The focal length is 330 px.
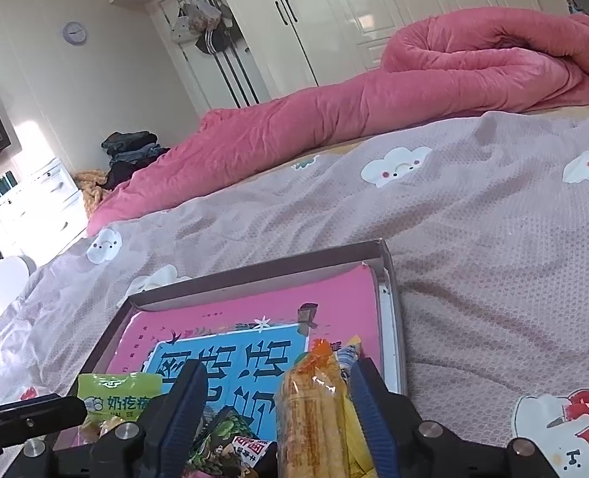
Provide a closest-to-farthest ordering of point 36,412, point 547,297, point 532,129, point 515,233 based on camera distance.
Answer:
point 36,412 → point 547,297 → point 515,233 → point 532,129

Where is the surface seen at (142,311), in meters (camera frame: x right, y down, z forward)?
(-0.183, 0.084, 0.362)

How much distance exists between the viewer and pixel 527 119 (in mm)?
398

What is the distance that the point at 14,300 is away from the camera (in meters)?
0.494

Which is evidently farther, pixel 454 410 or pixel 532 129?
pixel 532 129

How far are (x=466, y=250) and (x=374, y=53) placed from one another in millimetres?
2450

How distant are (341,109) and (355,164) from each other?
0.275 m

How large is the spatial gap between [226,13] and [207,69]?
25.75 inches

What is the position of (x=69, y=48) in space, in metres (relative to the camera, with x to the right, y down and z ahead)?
(-1.659, -1.530, 1.780)

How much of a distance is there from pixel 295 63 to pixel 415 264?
2517 mm

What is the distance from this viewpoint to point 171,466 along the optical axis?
0.209 feet

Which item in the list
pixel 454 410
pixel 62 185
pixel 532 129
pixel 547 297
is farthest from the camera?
pixel 62 185

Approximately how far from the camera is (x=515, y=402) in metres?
0.144

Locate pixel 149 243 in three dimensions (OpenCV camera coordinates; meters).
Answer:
(-0.241, 0.003, 0.514)

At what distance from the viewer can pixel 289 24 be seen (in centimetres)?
215.9

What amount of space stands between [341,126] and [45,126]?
6.586ft

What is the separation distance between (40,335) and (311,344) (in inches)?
18.46

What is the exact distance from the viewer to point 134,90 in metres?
2.460

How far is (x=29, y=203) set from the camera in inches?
48.33

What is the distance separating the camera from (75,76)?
1.854m

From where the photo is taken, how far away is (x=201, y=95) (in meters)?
3.248

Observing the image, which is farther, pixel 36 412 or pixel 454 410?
pixel 454 410
